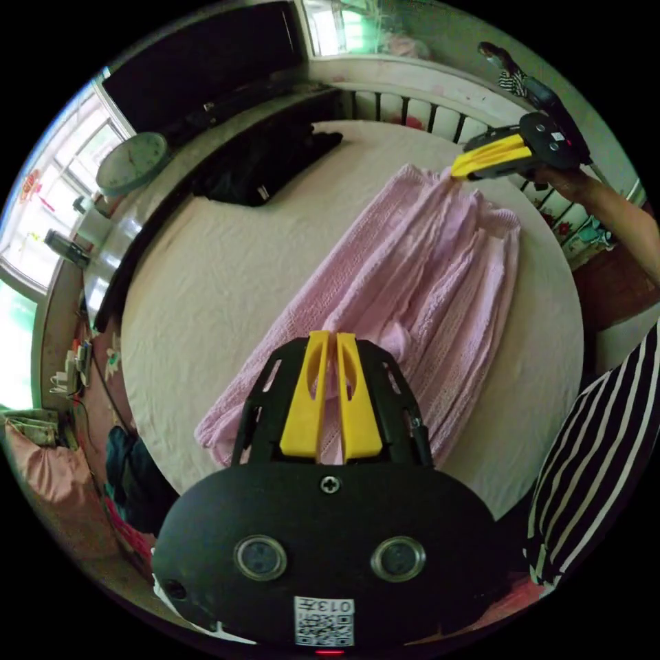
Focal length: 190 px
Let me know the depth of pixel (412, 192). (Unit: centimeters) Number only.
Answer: 26.4
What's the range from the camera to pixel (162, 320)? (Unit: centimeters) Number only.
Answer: 26.6
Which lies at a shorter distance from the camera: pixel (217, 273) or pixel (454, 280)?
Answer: pixel (454, 280)
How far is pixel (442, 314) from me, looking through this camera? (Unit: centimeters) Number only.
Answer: 20.2
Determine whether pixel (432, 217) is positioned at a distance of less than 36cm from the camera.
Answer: yes
